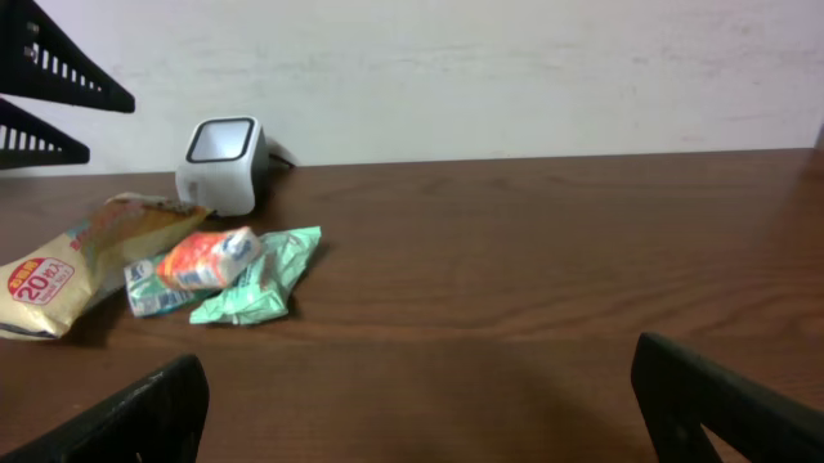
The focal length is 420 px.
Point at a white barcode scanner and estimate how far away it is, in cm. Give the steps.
Position in the image: (222, 179)
Edges: (179, 166), (268, 166)
Apparent size = 268 - 179 = 89 px
True size ~ 10.2 cm
Depth = focal length * true size / apparent size = 420 * 10.2 / 89 = 48.1 cm
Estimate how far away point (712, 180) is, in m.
0.52
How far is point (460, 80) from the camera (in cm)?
54.6
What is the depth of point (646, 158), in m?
0.58
